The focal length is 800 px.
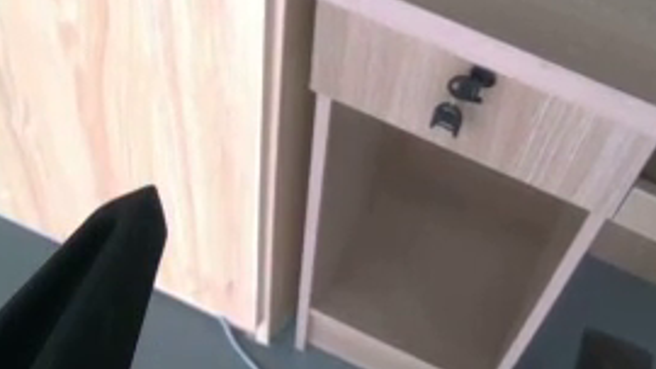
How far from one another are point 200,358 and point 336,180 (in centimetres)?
42.2

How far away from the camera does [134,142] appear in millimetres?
872

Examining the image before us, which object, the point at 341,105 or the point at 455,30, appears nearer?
the point at 455,30

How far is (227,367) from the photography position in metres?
1.15

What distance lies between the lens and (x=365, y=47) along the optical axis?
641mm

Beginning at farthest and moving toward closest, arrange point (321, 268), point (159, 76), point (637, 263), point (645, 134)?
point (637, 263)
point (321, 268)
point (159, 76)
point (645, 134)

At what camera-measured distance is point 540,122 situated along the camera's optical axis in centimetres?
61.6

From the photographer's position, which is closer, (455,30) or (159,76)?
(455,30)

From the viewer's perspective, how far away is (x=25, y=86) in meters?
0.89

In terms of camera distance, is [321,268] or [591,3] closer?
[591,3]

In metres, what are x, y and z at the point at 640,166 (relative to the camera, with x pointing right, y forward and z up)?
(0.246, 0.605, 0.013)

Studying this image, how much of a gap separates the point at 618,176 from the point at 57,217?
0.75m

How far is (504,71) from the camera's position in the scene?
0.58 m

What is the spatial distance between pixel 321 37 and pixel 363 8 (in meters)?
0.07

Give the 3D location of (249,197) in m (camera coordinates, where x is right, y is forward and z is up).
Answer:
(-0.082, 0.853, -0.017)

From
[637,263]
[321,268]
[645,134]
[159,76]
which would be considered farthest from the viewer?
[637,263]

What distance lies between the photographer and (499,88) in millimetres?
606

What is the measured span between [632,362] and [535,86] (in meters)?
0.79

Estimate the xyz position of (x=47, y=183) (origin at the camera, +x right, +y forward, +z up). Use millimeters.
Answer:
(-349, 1024, -2)

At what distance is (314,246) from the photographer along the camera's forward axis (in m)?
0.93

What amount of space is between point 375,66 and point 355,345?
0.55 meters

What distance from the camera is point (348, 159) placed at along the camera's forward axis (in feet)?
2.92

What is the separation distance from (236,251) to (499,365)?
0.35 m
